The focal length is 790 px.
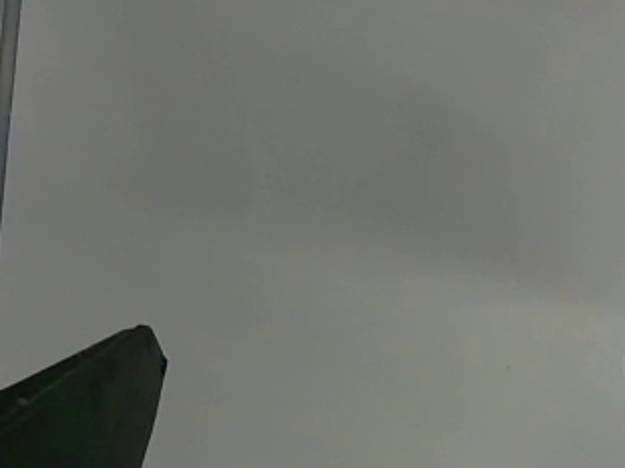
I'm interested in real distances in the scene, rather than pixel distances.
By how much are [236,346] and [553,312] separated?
112mm

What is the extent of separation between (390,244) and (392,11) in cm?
7.1

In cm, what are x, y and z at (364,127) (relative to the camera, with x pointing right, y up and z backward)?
(1.6, 3.2, -23.6)

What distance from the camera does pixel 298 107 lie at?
24.2 centimetres

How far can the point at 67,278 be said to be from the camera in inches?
11.76

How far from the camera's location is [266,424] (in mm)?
291

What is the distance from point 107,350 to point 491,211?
133 millimetres

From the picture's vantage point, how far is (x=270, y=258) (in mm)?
265

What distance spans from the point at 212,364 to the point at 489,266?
0.110 metres

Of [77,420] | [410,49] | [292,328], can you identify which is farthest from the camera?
[292,328]

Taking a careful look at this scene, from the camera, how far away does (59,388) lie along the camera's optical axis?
0.115m

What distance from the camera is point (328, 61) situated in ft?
0.766

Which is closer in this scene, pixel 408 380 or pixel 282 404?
pixel 408 380

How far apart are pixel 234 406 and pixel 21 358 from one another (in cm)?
9.0

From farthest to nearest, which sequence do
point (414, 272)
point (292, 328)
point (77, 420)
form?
point (292, 328), point (414, 272), point (77, 420)

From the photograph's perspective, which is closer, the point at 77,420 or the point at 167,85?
the point at 77,420

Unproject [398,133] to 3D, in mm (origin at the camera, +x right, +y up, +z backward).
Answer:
(26, 30, -233)

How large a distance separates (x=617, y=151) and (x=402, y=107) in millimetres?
63

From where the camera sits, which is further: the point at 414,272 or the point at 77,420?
the point at 414,272

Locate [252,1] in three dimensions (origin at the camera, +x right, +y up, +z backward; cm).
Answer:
(-1.7, 6.8, -23.6)

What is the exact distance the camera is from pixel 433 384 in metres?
0.260

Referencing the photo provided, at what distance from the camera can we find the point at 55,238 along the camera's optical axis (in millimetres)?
294

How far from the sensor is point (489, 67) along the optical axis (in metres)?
0.217
